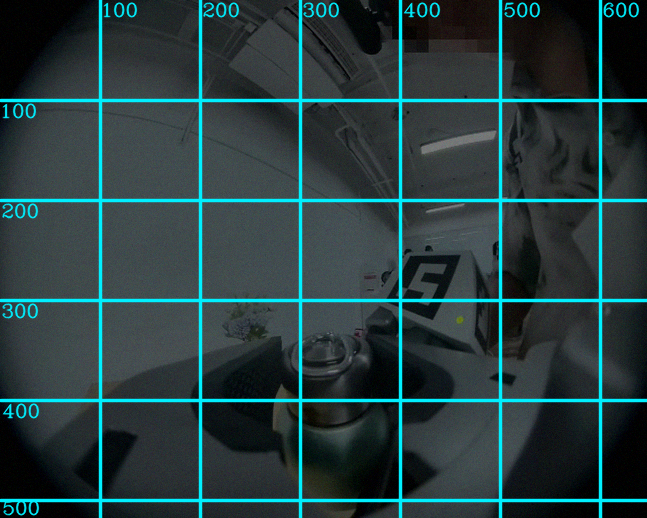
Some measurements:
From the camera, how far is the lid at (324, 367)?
6.9 centimetres

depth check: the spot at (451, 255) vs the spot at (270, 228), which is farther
the spot at (270, 228)

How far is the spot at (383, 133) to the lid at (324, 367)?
352.0 centimetres

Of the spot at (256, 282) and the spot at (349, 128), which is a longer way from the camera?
the spot at (349, 128)

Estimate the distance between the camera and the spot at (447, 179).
358.0 centimetres

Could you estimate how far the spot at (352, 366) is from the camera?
6.9 centimetres

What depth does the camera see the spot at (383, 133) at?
227.6 centimetres

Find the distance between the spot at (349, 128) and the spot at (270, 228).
172.8 centimetres

